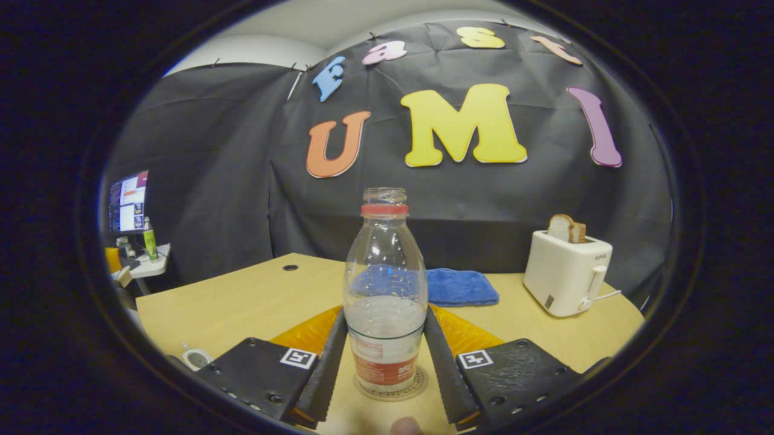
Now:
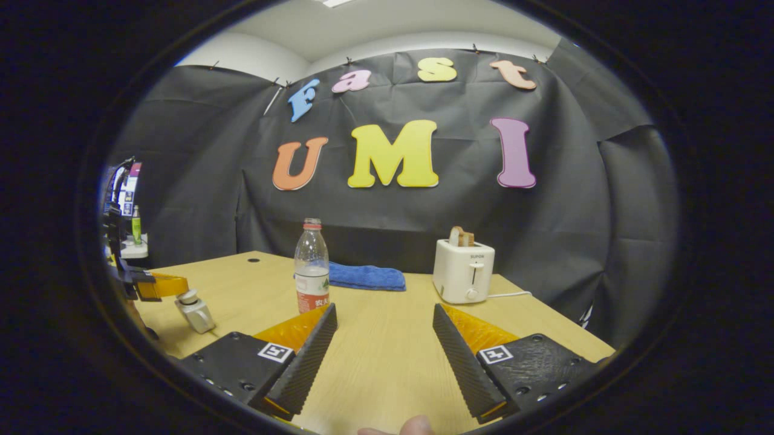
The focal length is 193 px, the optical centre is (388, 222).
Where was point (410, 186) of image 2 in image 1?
[492, 163]
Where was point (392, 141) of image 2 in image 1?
[457, 108]
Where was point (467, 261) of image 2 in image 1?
[590, 264]
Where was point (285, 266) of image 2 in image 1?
[331, 273]
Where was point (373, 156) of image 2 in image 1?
[435, 126]
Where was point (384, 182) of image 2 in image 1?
[456, 158]
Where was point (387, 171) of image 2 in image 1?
[458, 144]
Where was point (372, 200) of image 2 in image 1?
[442, 183]
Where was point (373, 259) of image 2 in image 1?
[445, 259]
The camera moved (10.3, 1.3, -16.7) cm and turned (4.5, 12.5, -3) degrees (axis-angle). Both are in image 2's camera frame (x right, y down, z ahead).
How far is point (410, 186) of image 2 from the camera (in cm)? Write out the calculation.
Same point in image 1: (492, 163)
Lens distortion: too large to triangulate
Depth by eye ≈ 66.2 cm
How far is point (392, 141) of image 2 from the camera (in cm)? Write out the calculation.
Same point in image 1: (457, 108)
Lens distortion: too large to triangulate
Depth by eye ≈ 69.6 cm
